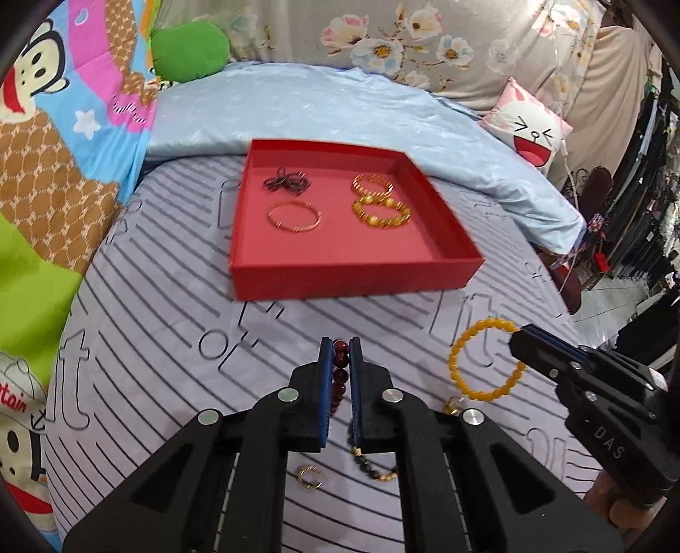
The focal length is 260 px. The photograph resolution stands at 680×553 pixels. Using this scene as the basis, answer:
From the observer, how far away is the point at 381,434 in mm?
65

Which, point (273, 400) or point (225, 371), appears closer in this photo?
point (273, 400)

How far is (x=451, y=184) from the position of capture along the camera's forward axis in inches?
17.63

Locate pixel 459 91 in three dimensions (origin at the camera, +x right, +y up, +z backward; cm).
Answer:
(55.3, 86.1, -89.7)

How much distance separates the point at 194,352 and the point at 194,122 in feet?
1.29

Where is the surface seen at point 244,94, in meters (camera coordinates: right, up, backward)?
(-0.234, 0.442, -0.492)

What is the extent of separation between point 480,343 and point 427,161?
33.0 cm

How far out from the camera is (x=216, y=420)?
0.06 m

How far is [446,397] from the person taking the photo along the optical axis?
0.650ft

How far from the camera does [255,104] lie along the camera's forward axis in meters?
0.45

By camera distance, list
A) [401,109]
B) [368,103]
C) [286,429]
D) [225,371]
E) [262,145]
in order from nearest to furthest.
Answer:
1. [286,429]
2. [225,371]
3. [262,145]
4. [368,103]
5. [401,109]

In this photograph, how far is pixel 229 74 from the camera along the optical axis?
643mm

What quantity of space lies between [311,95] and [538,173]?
0.87 meters

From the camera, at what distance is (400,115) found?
1.925 ft

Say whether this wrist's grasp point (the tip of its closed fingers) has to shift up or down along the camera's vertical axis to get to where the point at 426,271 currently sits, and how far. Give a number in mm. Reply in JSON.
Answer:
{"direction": "up", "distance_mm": 40}

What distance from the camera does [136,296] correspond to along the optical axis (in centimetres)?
19.2

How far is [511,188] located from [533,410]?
47.8 cm

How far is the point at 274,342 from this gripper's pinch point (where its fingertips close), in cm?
9.0

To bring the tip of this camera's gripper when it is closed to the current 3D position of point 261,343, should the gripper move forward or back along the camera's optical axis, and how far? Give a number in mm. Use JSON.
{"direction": "forward", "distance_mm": 68}

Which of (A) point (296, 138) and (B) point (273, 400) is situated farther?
(A) point (296, 138)

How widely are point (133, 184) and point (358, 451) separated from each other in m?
0.44

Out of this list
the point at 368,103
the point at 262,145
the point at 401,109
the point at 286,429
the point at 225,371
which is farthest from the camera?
the point at 401,109

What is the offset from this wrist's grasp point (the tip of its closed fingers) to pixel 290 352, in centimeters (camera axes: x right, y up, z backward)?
(-3.9, -2.6, -6.8)

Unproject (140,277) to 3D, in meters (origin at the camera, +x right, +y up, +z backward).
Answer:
(-0.198, -0.001, -0.204)

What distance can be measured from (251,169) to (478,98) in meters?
1.17

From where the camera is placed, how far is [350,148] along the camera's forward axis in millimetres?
360
